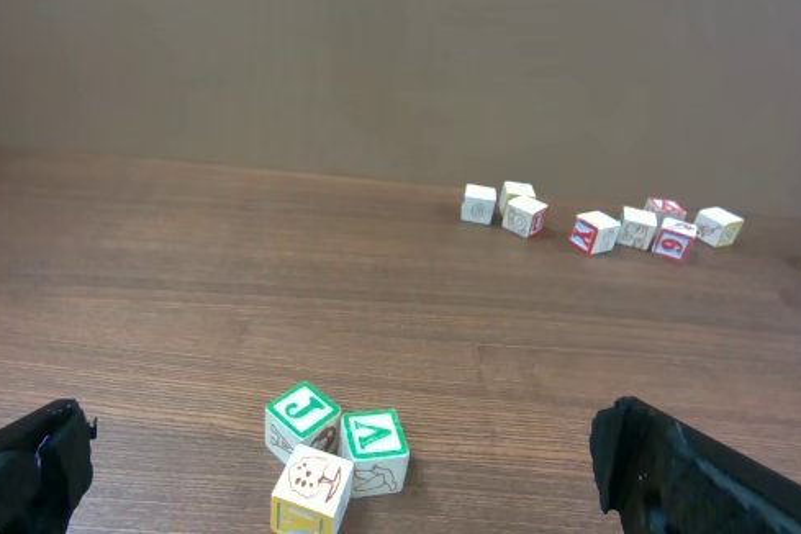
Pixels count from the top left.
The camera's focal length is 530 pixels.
- fingertip advance needed to reach the green-faced cube at column 303, row 413: 13.8cm
- lateral correction for the green-faced cube at column 303, row 413: left
